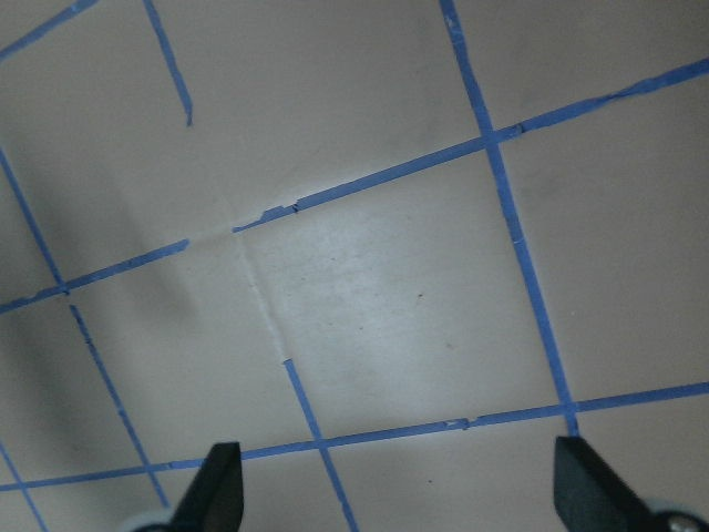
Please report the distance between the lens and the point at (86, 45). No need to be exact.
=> About 48 centimeters.
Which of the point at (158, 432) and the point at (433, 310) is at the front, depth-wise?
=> The point at (433, 310) is the nearer one.
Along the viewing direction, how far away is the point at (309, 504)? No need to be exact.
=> 56 centimeters.
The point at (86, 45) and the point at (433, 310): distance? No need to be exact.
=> 41 centimeters
